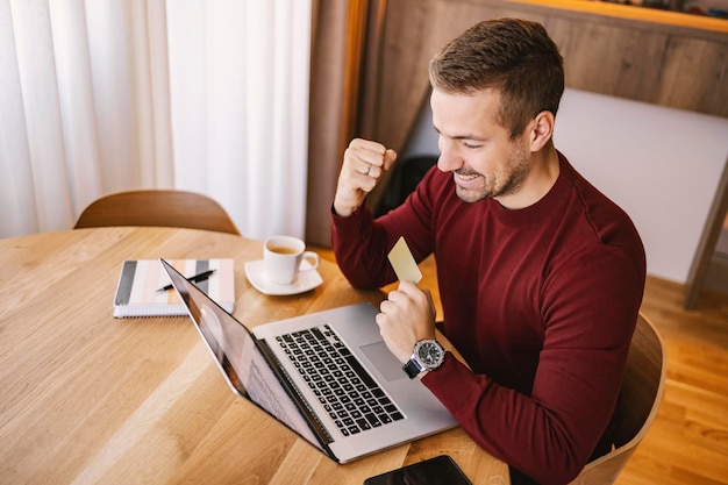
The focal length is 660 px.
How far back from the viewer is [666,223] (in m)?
3.02

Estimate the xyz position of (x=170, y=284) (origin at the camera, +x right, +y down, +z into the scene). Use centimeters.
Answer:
(-37, 8, 124)

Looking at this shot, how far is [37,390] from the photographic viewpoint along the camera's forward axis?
39.4 inches

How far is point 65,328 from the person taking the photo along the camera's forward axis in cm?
114

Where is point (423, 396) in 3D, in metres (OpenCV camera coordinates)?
(0.10, 0.25, 1.07)

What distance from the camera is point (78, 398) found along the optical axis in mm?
996

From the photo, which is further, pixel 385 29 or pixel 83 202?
pixel 385 29

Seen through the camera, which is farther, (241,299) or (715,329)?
(715,329)

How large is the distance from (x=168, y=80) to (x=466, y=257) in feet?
4.14

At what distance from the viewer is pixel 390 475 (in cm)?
90

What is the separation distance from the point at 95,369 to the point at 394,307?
49 cm

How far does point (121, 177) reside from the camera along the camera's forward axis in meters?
2.05

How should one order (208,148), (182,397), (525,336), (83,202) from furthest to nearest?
(208,148), (83,202), (525,336), (182,397)

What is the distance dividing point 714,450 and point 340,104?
1.85 m

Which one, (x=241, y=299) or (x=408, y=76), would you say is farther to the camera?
(x=408, y=76)

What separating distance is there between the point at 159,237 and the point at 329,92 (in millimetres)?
1426

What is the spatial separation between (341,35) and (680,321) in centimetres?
187

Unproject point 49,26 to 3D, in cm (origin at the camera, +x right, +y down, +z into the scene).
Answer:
(-79, -54, 165)

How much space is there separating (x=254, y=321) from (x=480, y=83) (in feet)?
1.92

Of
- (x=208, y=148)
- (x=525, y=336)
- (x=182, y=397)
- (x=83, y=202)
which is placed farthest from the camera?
(x=208, y=148)

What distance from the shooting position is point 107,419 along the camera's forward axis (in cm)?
96

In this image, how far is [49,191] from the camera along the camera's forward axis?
1811mm

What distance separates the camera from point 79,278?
1271 millimetres
